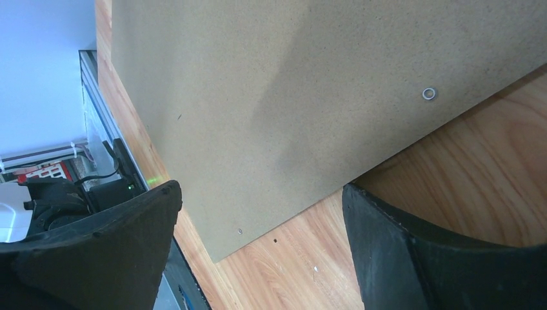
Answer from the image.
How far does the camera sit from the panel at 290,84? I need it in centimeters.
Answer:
Approximately 15.6 cm
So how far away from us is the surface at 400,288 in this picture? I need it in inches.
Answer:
Approximately 3.1 in
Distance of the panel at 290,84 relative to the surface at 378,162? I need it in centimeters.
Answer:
Approximately 6.4 cm
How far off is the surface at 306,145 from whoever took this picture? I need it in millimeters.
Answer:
Approximately 159 mm
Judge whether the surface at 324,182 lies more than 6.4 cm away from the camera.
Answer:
Yes
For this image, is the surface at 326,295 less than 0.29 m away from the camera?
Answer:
Yes
